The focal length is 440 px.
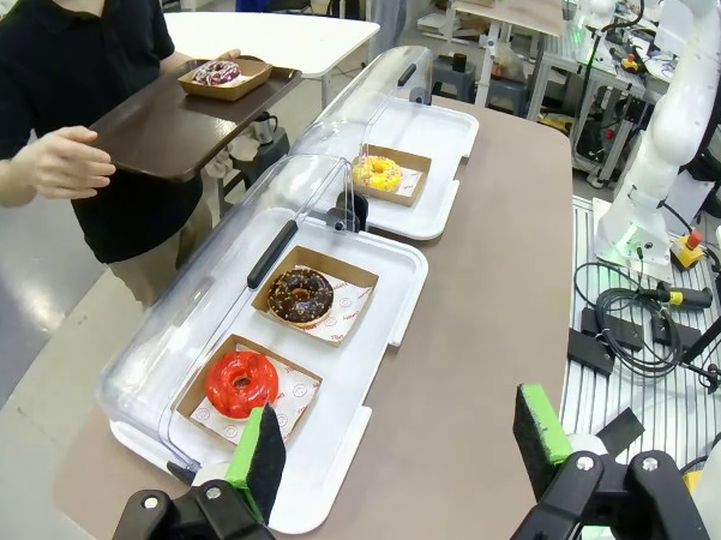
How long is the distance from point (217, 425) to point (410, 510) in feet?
0.84

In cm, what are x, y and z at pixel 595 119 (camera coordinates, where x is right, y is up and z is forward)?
(170.1, 109.5, 270.7)

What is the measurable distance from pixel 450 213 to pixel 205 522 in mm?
738

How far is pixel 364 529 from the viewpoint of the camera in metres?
0.44

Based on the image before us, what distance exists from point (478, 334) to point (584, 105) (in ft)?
7.03

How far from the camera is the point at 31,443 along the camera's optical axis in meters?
1.18

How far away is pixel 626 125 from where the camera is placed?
218.0cm

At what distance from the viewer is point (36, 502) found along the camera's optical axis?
1.05m

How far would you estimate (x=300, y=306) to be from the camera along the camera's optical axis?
1.957 ft

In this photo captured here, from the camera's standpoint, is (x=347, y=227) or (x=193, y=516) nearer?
(x=193, y=516)

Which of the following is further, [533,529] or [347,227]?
[347,227]

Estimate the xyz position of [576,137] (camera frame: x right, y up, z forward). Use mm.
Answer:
(1348, 831, 2406)

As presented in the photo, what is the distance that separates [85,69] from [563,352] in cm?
87.6

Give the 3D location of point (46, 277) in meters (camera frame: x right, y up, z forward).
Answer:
(-1.516, -0.031, 1.717)

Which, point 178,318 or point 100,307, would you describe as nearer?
point 178,318

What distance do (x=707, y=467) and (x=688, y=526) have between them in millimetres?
460

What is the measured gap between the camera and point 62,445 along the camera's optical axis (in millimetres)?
1201

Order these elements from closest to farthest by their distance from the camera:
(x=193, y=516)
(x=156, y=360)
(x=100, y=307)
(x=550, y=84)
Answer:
(x=193, y=516), (x=156, y=360), (x=100, y=307), (x=550, y=84)

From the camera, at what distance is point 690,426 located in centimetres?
65.6

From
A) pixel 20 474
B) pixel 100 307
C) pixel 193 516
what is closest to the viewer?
pixel 193 516

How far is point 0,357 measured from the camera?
141.9 cm

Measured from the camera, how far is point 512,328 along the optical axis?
0.63m

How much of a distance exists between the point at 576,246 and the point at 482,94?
1.73 m
